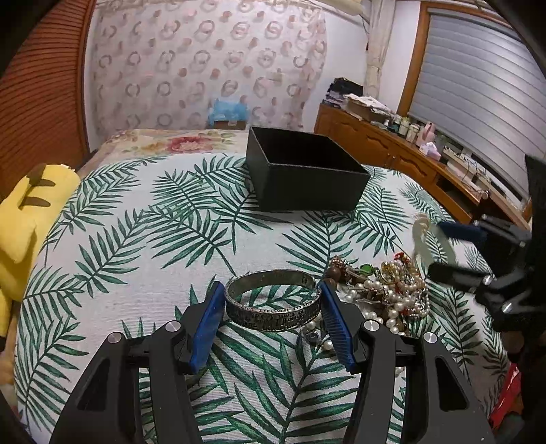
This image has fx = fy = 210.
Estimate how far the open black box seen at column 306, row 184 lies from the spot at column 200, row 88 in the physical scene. 196.1 cm
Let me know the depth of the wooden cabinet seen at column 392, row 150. 128.4 cm
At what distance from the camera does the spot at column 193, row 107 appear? 162.1 cm
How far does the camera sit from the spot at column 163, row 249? 16.6 cm
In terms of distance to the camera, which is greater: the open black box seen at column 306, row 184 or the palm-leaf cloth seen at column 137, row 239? The open black box
